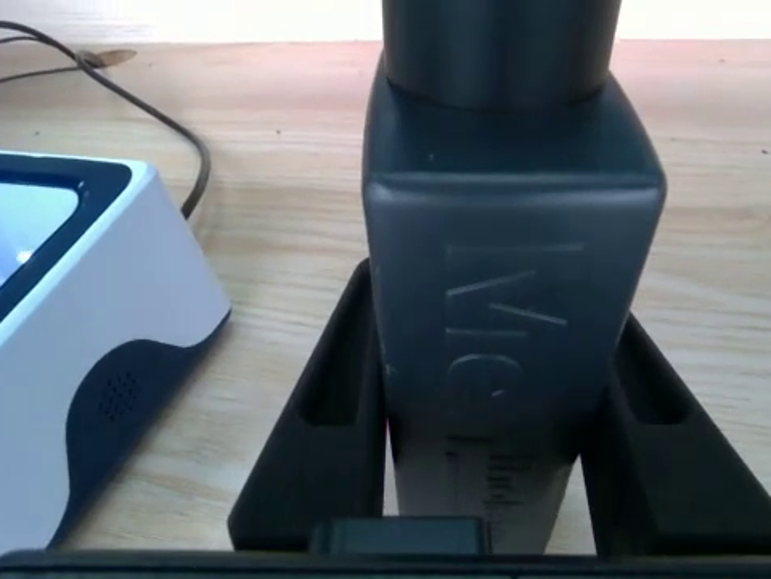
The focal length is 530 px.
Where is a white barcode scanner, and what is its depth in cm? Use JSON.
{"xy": [77, 304], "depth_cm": 13.1}
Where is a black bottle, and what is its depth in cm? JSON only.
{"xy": [513, 177], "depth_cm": 5.7}
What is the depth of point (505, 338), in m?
0.071
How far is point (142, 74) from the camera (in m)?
0.405
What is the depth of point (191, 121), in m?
0.334
